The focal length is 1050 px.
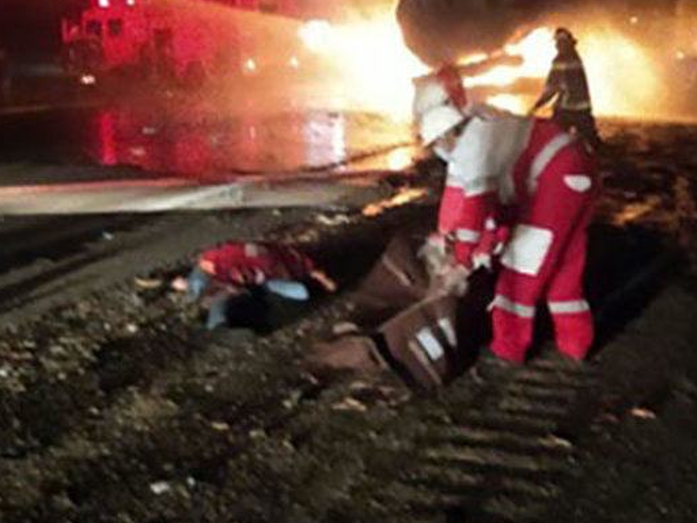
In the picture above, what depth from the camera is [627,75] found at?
22.6 meters

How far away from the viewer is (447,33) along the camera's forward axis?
6296mm

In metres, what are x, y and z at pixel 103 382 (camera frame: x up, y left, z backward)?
(-0.55, 1.12, -4.82)

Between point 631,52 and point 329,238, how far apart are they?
16.6m

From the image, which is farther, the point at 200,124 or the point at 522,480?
the point at 200,124

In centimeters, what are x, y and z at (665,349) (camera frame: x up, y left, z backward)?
(-44, -160, -537)

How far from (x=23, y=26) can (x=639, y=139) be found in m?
21.2

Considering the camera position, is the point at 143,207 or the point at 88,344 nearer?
the point at 88,344

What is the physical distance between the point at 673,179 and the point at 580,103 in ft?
4.01

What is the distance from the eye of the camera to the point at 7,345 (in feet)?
17.3

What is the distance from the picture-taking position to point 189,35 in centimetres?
2484

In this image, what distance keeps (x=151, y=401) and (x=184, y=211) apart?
4372 millimetres

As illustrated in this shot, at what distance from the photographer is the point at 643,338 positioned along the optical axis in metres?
5.54

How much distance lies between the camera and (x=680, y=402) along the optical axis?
15.3 ft

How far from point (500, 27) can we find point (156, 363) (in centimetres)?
338

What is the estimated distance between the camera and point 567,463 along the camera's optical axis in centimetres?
404

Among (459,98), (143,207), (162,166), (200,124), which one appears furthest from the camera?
(200,124)

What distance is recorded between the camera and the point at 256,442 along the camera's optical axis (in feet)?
13.8

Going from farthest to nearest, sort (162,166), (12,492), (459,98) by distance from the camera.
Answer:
(162,166) > (459,98) > (12,492)

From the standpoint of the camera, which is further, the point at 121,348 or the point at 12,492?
the point at 121,348

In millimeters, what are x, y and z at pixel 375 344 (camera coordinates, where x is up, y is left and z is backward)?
(-375, -123, -4816)

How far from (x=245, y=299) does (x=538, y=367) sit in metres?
1.59

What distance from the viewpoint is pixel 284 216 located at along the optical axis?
856 cm
